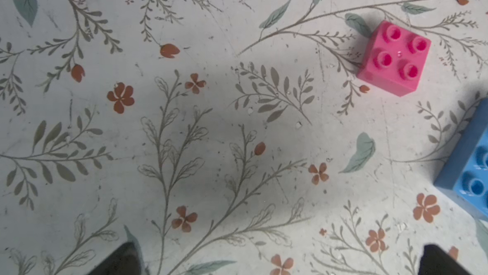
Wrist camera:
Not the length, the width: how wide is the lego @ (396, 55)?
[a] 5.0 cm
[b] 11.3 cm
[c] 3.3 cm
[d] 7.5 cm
[c] 3.3 cm
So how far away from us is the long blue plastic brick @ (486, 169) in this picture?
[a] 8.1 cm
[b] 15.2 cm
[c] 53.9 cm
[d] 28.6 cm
[b] 15.2 cm
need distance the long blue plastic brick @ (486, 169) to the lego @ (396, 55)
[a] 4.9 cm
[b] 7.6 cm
[b] 7.6 cm
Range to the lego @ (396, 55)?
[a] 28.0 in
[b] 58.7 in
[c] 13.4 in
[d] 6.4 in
[d] 6.4 in
